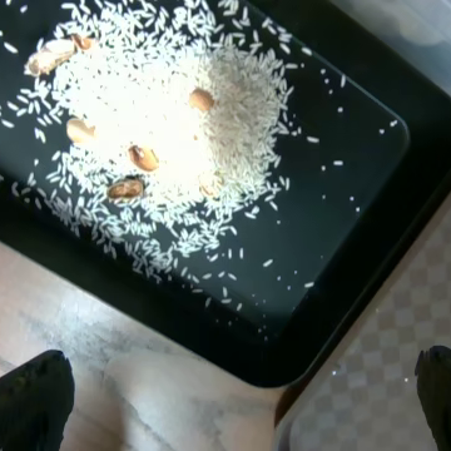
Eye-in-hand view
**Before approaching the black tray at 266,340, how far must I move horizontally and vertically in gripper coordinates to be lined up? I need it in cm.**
right: 1.6cm and down: 10.8cm

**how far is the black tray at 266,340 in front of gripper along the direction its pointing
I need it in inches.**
approx. 5.2in

